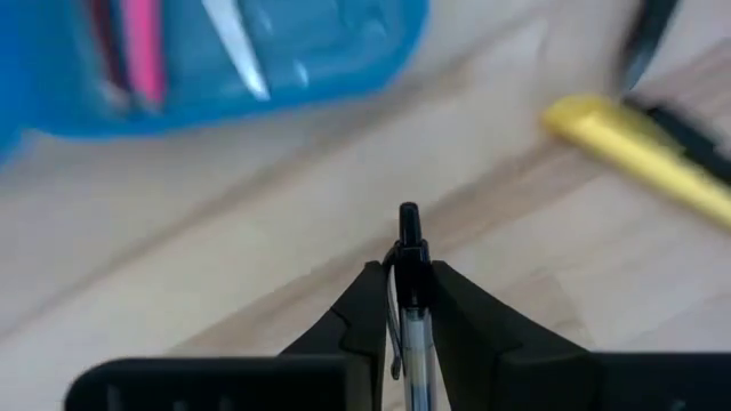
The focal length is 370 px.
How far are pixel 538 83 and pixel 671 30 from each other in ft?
0.167

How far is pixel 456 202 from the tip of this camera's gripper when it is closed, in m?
0.052

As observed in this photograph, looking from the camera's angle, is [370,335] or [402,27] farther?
[402,27]

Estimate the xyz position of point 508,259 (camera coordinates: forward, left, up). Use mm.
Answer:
(151, -57, -20)

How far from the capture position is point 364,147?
149mm

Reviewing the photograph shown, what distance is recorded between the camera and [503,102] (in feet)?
0.470

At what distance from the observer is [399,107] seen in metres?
0.146

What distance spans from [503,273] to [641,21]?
0.355ft

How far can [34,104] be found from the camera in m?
0.153

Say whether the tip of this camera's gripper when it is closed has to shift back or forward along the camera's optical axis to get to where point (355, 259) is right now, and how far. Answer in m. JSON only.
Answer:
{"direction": "forward", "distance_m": 0.045}

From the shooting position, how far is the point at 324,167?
0.151 m

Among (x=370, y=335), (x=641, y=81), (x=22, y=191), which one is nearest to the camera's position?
(x=370, y=335)

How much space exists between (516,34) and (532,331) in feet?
0.390

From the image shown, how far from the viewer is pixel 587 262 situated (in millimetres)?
149

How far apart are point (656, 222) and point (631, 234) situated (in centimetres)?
1.1

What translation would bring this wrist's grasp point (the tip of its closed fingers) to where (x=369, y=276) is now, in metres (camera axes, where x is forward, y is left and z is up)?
(-0.015, 0.010, 0.002)

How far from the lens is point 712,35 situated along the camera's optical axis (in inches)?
5.35

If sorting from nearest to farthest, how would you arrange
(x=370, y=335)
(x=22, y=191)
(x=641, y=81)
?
(x=370, y=335)
(x=641, y=81)
(x=22, y=191)

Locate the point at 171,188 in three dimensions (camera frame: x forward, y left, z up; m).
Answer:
(0.156, 0.083, 0.009)

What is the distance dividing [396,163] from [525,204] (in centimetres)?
5.4

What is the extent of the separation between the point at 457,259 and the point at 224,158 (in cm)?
10.5

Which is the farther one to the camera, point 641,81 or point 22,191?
point 22,191

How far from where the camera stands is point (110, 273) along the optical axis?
16.2 centimetres

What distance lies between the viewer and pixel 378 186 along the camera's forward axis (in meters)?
0.150

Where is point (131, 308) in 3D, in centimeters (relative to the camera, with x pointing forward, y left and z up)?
(16.4, 10.6, -4.4)

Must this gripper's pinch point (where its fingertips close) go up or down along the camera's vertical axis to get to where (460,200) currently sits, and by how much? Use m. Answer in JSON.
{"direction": "up", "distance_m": 0.023}

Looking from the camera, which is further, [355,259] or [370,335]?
[355,259]
